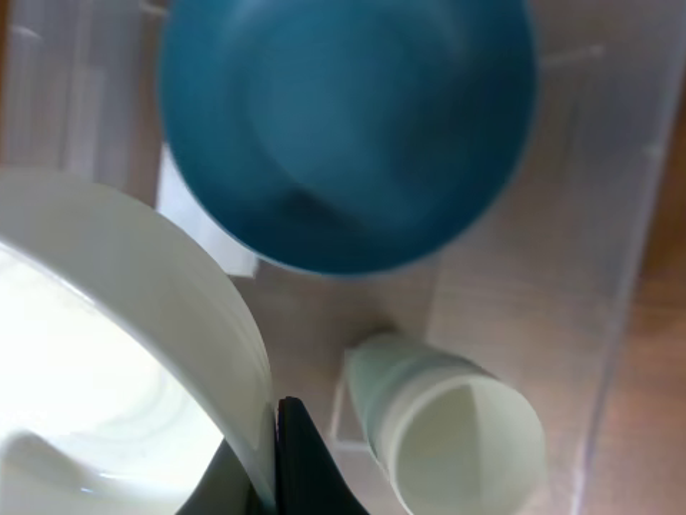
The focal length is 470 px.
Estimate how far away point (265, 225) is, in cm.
28.6
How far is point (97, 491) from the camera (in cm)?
12.3
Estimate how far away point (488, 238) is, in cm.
34.4
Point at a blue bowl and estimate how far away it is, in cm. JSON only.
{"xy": [348, 105], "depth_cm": 29.8}
